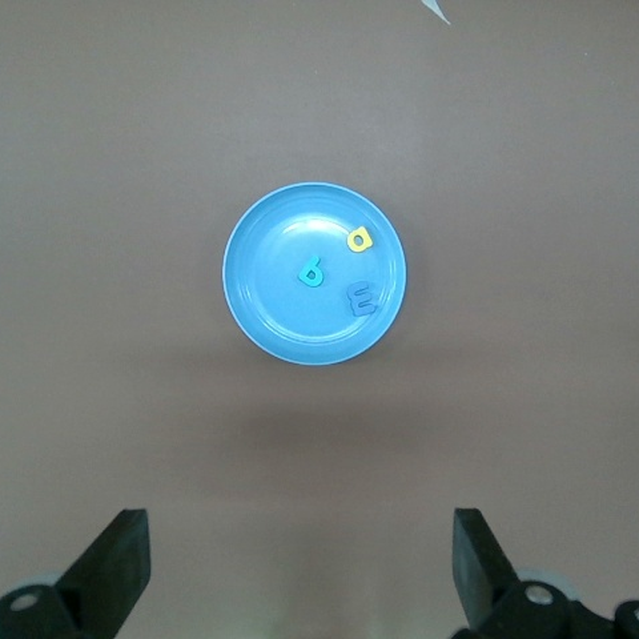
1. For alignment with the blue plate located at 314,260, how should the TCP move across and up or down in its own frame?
left by 13 millimetres, up by 98 millimetres
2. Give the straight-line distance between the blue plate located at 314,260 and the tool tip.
426 millimetres
